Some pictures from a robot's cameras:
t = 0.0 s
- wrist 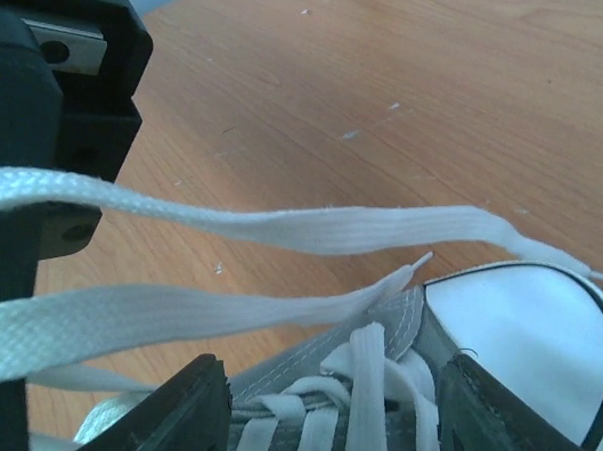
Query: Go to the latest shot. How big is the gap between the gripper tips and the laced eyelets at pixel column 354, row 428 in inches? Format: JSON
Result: {"answer_in": 1.3}
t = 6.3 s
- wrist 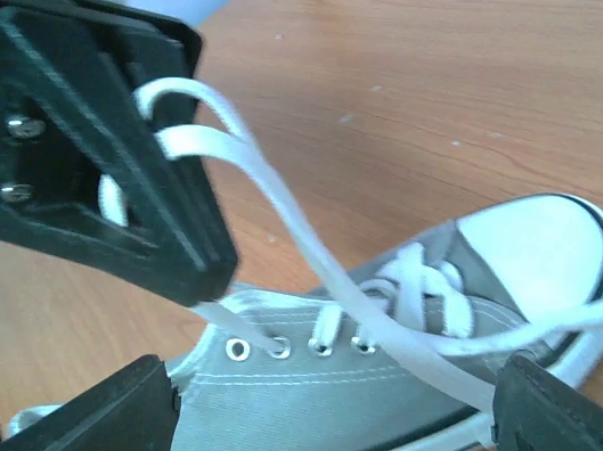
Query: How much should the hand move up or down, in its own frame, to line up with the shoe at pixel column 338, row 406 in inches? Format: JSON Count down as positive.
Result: {"down_in": 2.4}
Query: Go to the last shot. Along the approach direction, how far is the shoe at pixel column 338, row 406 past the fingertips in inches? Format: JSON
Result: {"answer_in": 1.9}
